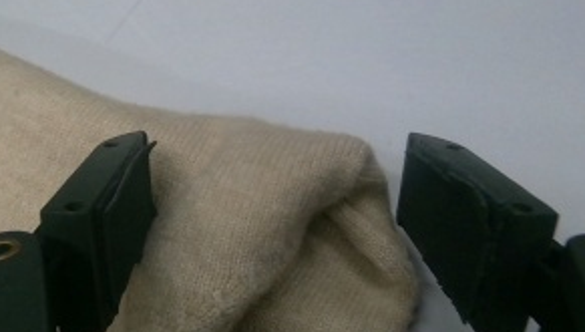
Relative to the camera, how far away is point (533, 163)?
0.126 meters

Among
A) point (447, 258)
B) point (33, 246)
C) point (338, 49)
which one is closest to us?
point (33, 246)

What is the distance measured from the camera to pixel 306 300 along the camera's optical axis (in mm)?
90

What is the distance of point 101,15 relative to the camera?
0.572ft

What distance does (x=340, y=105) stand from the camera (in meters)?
0.138

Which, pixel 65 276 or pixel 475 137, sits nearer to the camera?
pixel 65 276

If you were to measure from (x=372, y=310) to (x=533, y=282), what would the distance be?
30 mm

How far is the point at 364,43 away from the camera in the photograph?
0.153m

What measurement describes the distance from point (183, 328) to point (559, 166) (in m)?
0.106

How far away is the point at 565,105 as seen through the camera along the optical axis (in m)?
0.136

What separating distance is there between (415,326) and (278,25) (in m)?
0.112

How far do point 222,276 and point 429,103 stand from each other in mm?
89

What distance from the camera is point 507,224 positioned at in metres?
0.069

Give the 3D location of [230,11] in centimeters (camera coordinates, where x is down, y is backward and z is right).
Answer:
(-6.0, -16.7, -2.4)

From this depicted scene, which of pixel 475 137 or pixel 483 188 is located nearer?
pixel 483 188

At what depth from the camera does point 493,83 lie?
14.2 cm

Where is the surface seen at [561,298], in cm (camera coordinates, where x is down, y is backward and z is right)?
(1.9, -6.7, 3.7)

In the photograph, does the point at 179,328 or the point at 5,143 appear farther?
the point at 5,143

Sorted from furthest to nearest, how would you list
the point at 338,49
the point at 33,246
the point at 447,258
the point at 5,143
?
the point at 338,49 > the point at 5,143 > the point at 447,258 > the point at 33,246

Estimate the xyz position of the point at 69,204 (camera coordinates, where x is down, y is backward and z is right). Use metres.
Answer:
(0.006, -0.067, -0.036)

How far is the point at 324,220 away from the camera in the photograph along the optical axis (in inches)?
3.85

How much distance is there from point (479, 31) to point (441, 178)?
9.3cm

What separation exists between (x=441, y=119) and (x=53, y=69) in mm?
141
